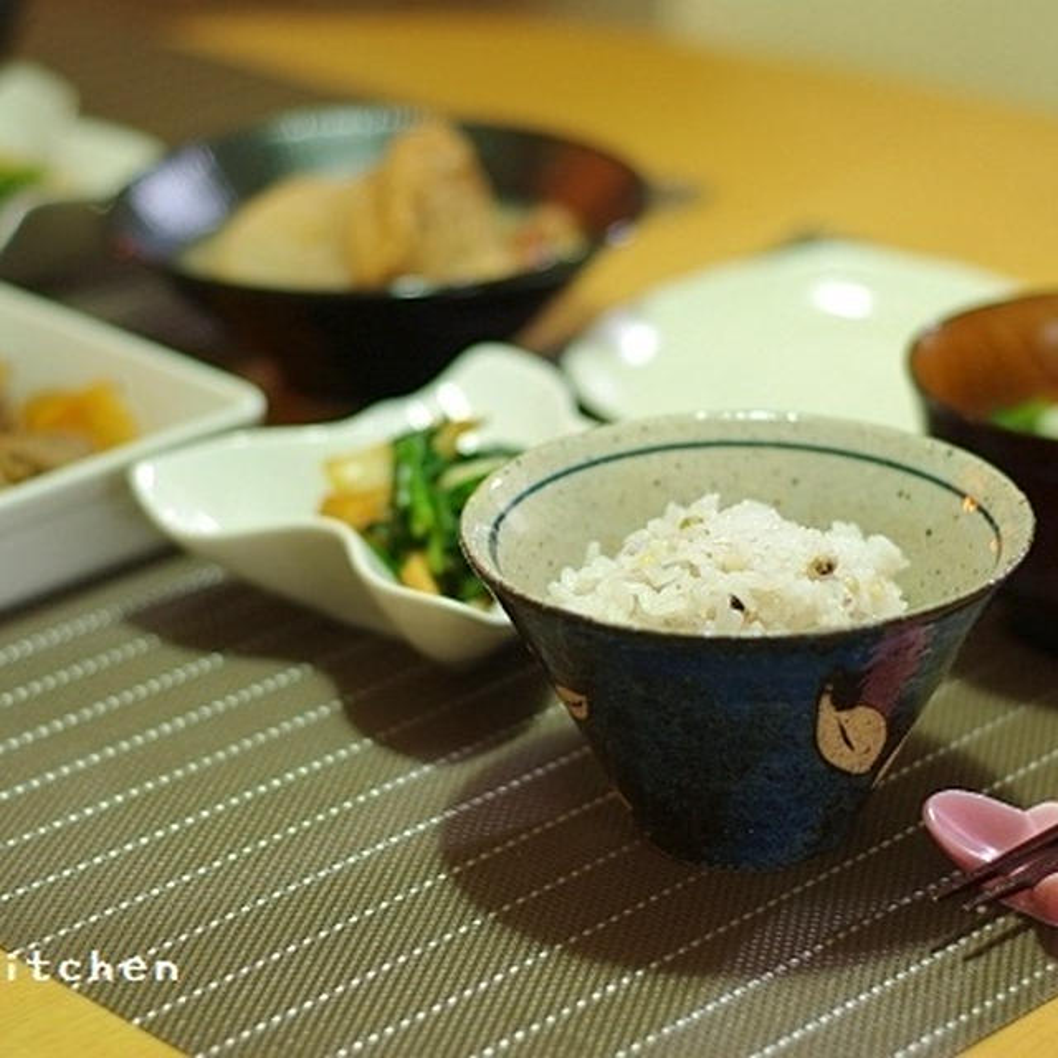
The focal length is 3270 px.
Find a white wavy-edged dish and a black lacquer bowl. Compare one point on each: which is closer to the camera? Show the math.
White wavy-edged dish: at (326, 554), depth ≈ 86.0 cm
Black lacquer bowl: at (352, 314), depth ≈ 98.0 cm
Depths: 86.0 < 98.0
Closer: white wavy-edged dish
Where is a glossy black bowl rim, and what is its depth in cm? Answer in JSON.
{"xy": [381, 296], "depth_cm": 97.4}
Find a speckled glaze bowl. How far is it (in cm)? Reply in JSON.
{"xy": [746, 695], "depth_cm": 73.8}
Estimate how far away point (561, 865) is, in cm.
77.8
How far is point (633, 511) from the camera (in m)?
0.817
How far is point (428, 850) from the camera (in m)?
0.785
